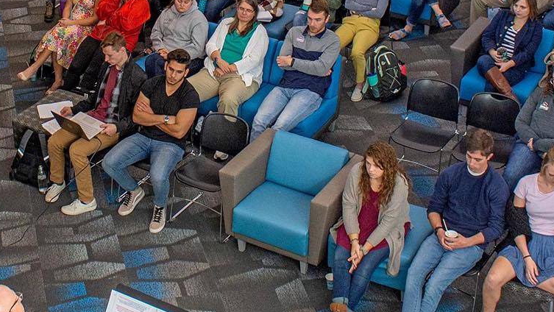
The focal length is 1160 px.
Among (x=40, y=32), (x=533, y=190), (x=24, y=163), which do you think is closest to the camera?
(x=533, y=190)

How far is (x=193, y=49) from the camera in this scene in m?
9.65

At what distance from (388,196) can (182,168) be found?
1766 mm

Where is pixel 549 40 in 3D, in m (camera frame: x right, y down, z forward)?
(2.22, -0.94, 9.54)

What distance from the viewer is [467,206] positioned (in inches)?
295

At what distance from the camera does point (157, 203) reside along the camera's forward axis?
27.8 ft

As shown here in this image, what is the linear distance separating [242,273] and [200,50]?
2.38 meters

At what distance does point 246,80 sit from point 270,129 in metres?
0.97

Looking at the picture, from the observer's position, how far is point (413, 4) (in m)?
11.0

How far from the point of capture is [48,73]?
10.5 meters

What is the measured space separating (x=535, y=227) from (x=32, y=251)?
3464mm

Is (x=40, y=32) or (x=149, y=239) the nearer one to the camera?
(x=149, y=239)

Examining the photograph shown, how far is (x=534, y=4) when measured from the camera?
9407 millimetres

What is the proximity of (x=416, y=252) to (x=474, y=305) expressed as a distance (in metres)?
0.49

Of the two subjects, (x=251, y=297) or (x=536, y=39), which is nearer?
(x=251, y=297)

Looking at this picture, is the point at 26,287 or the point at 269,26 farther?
the point at 269,26

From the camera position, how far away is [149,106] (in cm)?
845

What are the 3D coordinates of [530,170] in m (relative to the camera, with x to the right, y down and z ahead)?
(1.77, 0.10, 8.26)

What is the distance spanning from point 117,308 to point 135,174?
3.43 m

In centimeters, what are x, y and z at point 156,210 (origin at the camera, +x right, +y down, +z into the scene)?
(-88, 40, 849)

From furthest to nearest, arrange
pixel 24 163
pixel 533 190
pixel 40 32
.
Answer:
pixel 40 32, pixel 24 163, pixel 533 190

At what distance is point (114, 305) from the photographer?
5559 millimetres

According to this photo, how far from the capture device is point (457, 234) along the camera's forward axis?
294 inches
